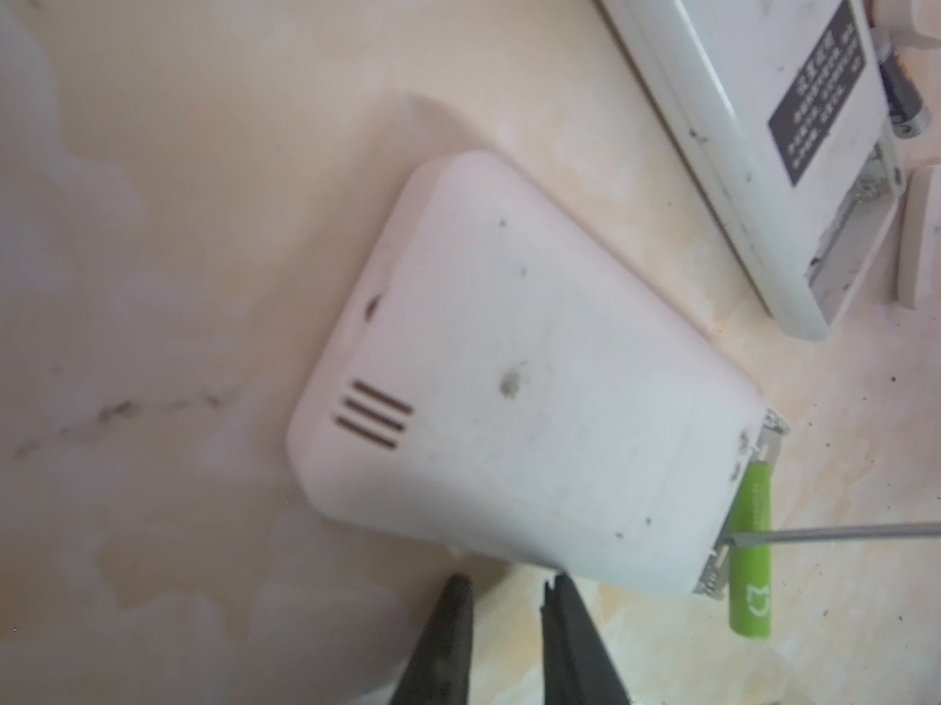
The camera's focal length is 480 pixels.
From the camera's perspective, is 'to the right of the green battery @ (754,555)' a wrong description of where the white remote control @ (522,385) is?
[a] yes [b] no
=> [a] yes
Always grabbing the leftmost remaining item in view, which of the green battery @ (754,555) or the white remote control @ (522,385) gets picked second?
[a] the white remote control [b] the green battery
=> [b] the green battery
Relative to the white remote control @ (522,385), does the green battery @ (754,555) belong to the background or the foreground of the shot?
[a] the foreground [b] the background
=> [b] the background
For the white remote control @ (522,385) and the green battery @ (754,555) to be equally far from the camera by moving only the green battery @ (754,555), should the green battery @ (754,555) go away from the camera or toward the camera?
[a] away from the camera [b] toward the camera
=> [b] toward the camera
